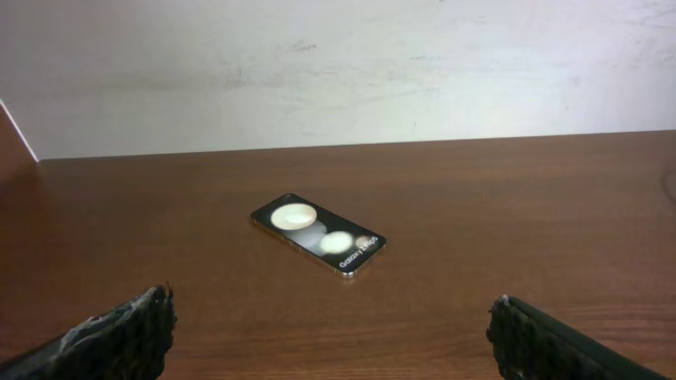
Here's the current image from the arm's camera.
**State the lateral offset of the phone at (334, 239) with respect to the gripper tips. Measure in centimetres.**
left: 0.5 cm

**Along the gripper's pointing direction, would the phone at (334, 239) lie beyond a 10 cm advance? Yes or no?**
yes

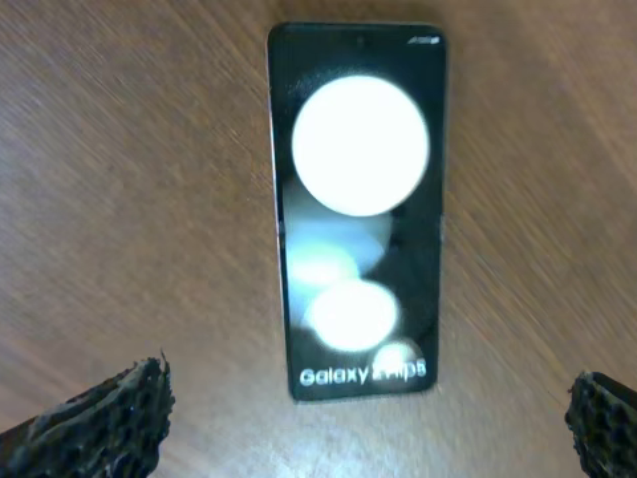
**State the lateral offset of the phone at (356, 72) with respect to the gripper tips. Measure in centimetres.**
left: 0.9 cm

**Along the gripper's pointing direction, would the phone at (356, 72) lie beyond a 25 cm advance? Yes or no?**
no

